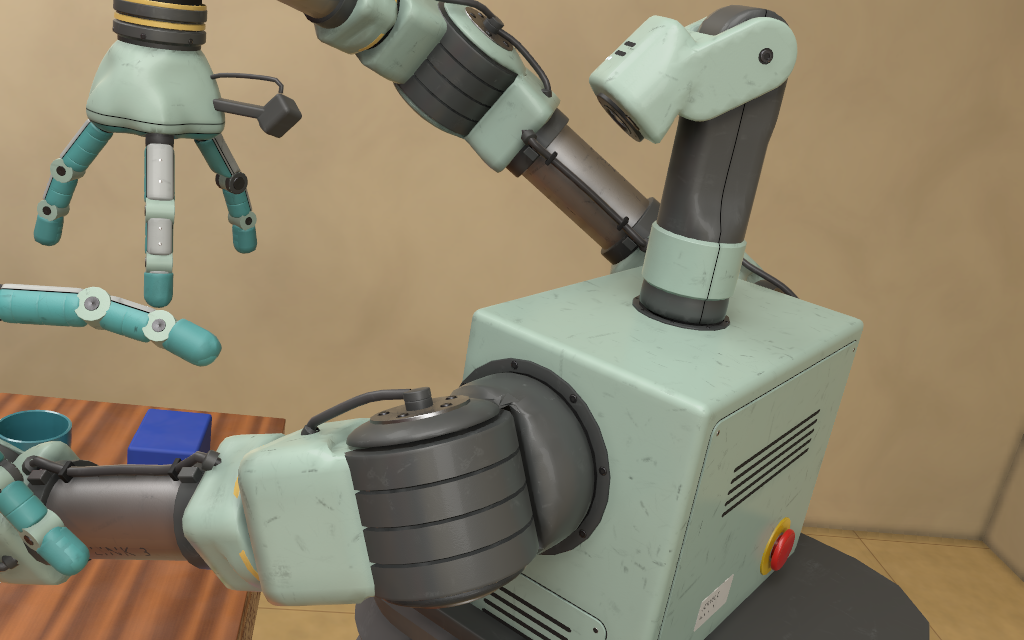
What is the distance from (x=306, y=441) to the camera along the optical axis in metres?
0.532

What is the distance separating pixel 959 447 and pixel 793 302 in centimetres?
283.5

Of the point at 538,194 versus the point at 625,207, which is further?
the point at 538,194

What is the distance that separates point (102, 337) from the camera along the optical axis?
2.714 meters

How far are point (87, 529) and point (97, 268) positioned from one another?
2.255 metres

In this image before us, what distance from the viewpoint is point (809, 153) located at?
277.3 cm

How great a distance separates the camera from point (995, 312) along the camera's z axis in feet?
9.977

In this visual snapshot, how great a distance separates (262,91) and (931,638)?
2.446 meters

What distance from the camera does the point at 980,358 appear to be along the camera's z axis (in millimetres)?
3096

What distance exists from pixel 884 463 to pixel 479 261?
1565 millimetres

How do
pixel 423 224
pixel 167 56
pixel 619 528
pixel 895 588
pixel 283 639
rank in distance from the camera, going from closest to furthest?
pixel 619 528
pixel 167 56
pixel 895 588
pixel 283 639
pixel 423 224

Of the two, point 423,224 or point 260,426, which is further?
point 423,224

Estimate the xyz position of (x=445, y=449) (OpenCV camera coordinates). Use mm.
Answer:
(-34, 66, 484)

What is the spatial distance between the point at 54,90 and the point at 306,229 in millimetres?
730

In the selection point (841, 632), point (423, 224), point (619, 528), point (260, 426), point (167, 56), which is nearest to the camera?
point (619, 528)

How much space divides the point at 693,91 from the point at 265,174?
2.195 meters

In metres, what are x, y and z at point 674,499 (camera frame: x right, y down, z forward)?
(0.092, 0.101, 0.534)

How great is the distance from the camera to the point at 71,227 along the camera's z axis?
2.593 metres

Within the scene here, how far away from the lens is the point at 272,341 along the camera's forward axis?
2.781 m

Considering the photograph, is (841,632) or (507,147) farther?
(507,147)

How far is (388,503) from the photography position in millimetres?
488

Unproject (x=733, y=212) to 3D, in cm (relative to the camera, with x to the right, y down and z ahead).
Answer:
(14.5, -7.0, 62.0)

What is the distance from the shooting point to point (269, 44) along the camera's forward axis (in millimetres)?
2485
